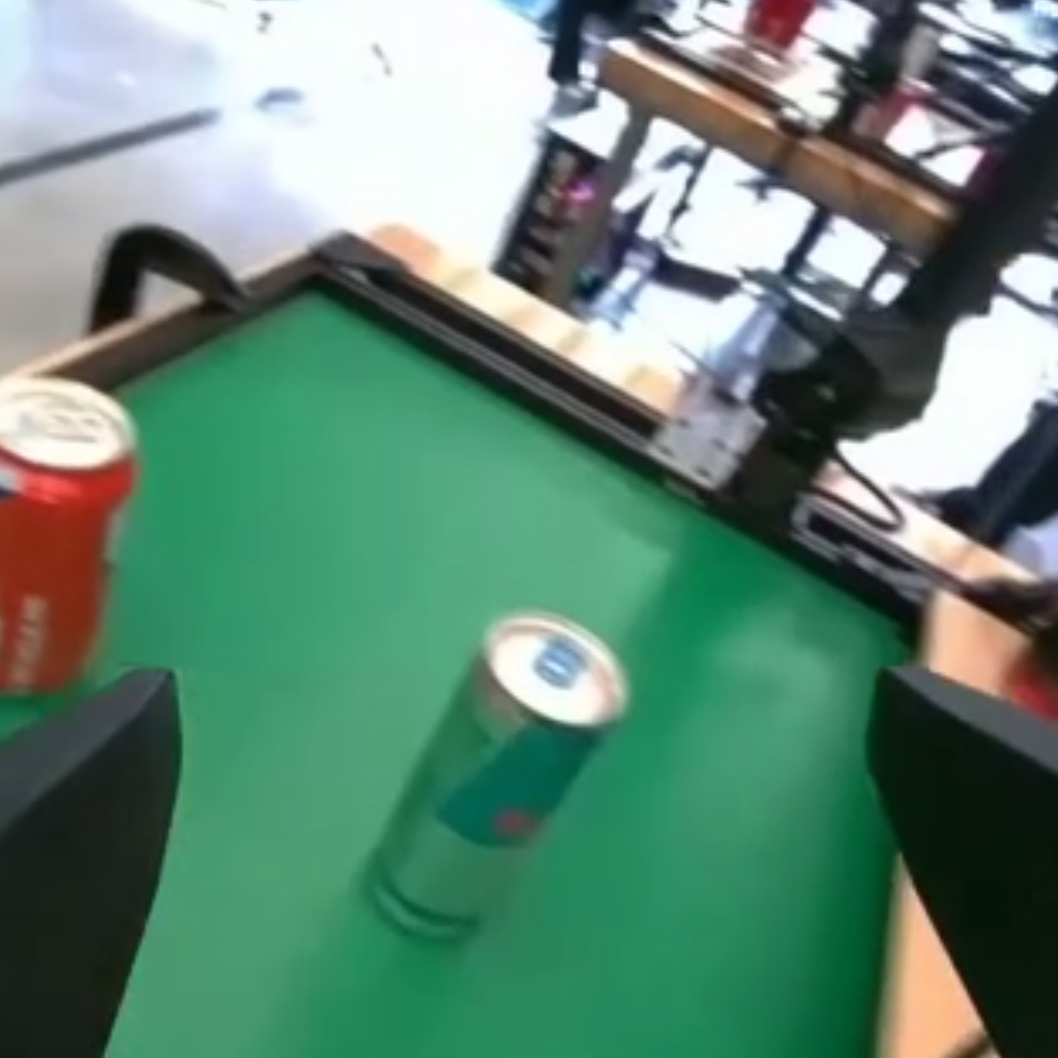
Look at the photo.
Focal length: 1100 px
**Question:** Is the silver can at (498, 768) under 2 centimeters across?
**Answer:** no

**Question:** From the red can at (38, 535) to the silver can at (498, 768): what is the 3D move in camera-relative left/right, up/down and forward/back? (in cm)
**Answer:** 16.2 to the right, 7.9 down, 1.6 back

